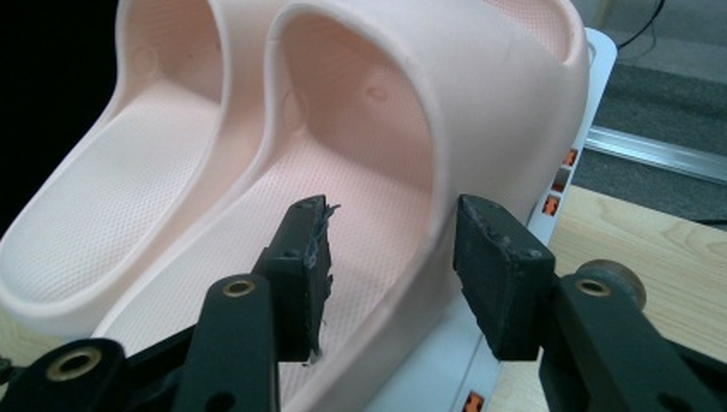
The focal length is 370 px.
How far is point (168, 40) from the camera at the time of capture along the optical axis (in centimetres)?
23.7

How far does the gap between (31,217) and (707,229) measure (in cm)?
46.5

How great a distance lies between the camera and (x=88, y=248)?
18.9 cm

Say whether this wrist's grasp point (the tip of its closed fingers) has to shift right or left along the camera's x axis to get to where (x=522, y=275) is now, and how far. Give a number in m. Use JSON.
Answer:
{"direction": "right", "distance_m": 0.021}

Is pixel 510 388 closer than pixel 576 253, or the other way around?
pixel 510 388

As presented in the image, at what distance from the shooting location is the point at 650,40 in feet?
3.971

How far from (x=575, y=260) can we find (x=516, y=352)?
0.270 metres

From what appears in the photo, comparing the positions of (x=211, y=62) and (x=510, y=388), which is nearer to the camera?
(x=211, y=62)

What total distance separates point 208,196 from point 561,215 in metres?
0.286

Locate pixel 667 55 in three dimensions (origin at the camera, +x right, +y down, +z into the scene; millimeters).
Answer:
(981, -481, 1190)

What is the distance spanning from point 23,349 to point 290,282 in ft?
1.475

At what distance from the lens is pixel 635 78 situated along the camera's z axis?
3.941 ft

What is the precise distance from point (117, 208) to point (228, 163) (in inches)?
2.48

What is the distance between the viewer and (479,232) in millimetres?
85

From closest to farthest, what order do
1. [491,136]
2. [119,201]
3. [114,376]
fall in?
[114,376]
[491,136]
[119,201]

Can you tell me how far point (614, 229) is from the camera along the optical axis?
310 millimetres

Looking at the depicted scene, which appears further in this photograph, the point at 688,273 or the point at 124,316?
the point at 688,273

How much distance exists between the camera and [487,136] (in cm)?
12.4

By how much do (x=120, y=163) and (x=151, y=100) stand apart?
0.156ft

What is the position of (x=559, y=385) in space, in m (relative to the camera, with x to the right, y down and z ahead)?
(0.035, 0.032, 0.066)

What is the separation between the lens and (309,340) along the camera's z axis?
7.8 centimetres

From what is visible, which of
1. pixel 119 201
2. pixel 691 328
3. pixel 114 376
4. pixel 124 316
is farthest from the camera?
pixel 691 328

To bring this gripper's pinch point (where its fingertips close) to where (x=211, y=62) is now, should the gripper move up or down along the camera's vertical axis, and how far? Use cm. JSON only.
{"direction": "up", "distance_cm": 10.0}

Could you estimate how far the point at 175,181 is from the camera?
0.686 ft

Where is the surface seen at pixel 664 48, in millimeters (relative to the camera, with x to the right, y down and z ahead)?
(971, -504, 1191)

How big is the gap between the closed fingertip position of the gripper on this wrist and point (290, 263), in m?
0.046

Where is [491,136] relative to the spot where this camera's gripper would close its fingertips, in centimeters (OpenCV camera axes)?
(3.5, -3.0, 1.4)
